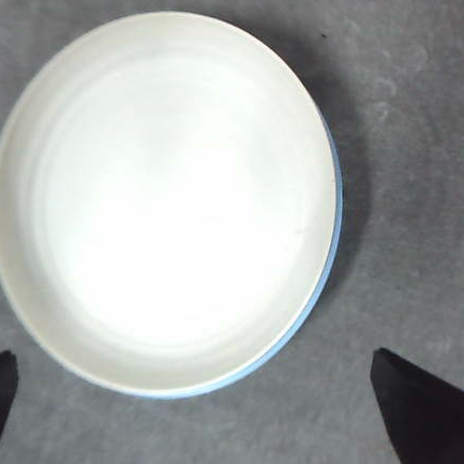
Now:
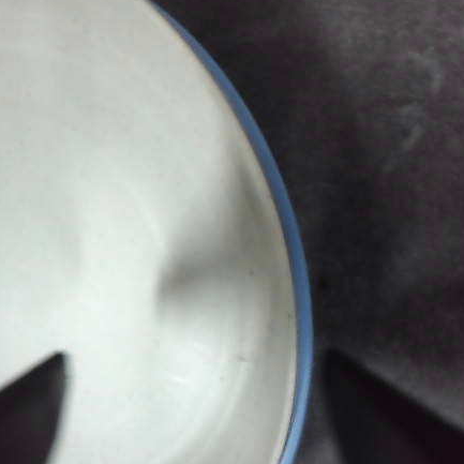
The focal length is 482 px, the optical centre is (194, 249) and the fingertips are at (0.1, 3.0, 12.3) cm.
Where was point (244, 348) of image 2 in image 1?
[301, 225]
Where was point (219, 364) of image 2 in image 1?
[284, 238]
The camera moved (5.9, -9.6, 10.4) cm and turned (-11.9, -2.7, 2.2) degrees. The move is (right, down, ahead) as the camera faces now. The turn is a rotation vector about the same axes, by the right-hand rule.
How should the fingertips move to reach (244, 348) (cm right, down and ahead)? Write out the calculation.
In image 1: (301, 225)
Lens distortion: small
Corrected for the turn = (301, 225) rotated by (11.9, 2.7, -2.2) degrees = (326, 116)
Disparity in y = 116 - 348 = -232 px
Pixels from centre = 116 - 249 = -133 px
Depth = (focal length × move down - pixels from centre × move ahead) / disparity = (482 × (-9.6) - (-133) × 10.4) / (-232) = (-4627.2 - (-1383.2)) / (-232) = -3244 / (-232) = 14.0 cm
Right of the camera = (x - centre x) × depth / focal length = (244 - 194) × 14.0 / 482 = 1.5 cm
Down from the camera = (y - centre y) × depth / focal length = (348 - 249) × 14.0 / 482 = 2.9 cm
Offset = (right, down, depth) - fingertips = (1.5, 2.9, 14.0) - (0.1, 3.0, 12.3) = (1.4, -0.1, 1.7) cm
If I closed now, would that point be between the fingertips? no
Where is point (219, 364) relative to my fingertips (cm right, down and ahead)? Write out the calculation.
In image 1: (284, 238)
Lens distortion: small
Corrected for the turn = (284, 238) rotated by (11.9, 2.7, -2.2) degrees = (308, 131)
Disparity in y = 131 - 364 = -233 px
Pixels from centre = 131 - 249 = -118 px
Depth = (focal length × move down - pixels from centre × move ahead) / disparity = (482 × (-9.6) - (-118) × 10.4) / (-233) = (-4627.2 - (-1227.2)) / (-233) = -3400 / (-233) = 14.6 cm
Right of the camera = (x - centre x) × depth / focal length = (219 - 194) × 14.6 / 482 = 0.8 cm
Down from the camera = (y - centre y) × depth / focal length = (364 - 249) × 14.6 / 482 = 3.5 cm
Offset = (right, down, depth) - fingertips = (0.8, 3.5, 14.6) - (0.1, 3.0, 12.3) = (0.7, 0.5, 2.3) cm
If I closed now, would that point be between the fingertips? no
